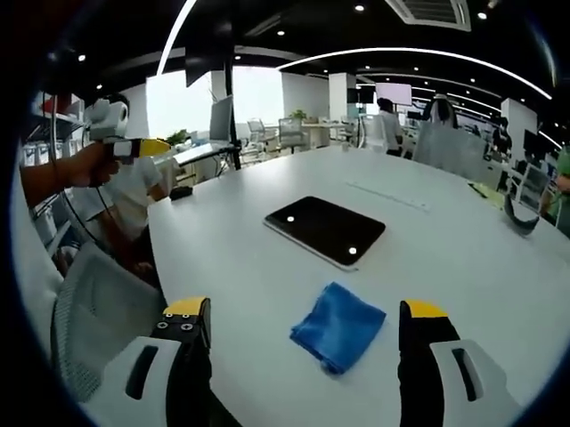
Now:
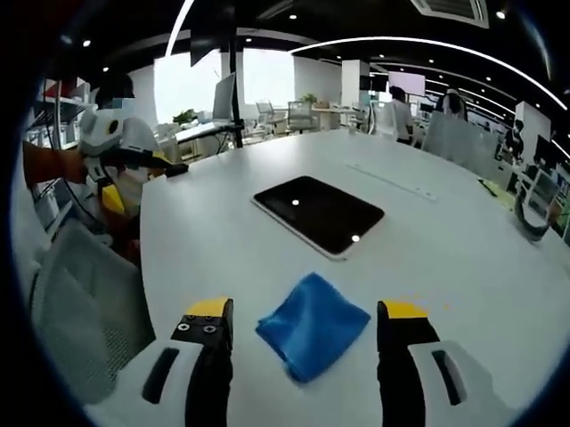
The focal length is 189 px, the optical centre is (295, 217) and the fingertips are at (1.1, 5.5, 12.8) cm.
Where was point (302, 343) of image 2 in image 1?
[334, 343]
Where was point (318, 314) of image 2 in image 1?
[344, 318]
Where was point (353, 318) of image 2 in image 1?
[371, 317]
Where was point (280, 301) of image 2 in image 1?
[307, 310]
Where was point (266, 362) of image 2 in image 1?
[303, 364]
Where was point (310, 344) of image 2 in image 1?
[341, 343]
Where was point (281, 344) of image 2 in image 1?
[316, 347]
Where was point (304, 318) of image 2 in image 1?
[332, 322]
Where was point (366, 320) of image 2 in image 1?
[382, 319]
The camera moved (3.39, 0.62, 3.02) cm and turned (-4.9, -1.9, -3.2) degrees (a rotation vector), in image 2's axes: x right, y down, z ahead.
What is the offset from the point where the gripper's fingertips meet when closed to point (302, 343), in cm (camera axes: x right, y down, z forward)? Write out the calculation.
Match in image 1: (334, 343)
Lens distortion: too large to triangulate
Estimated depth ≈ 14.6 cm
Right of the camera ≈ 0.6 cm
Down from the camera ≈ 11.6 cm
From the fingertips = (right, down, depth) − fingertips = (0.6, 11.6, 14.6) − (1.1, 5.5, 12.8) = (-0.5, 6.1, 1.8) cm
If I closed now, would that point be between the fingertips? no
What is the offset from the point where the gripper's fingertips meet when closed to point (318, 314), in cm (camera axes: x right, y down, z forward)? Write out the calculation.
Match in image 1: (344, 318)
Lens distortion: too large to triangulate
Estimated depth ≈ 17.0 cm
Right of the camera ≈ 2.2 cm
Down from the camera ≈ 9.7 cm
From the fingertips = (right, down, depth) − fingertips = (2.2, 9.7, 17.0) − (1.1, 5.5, 12.8) = (1.1, 4.2, 4.2) cm
If I closed now, would that point be between the fingertips? no
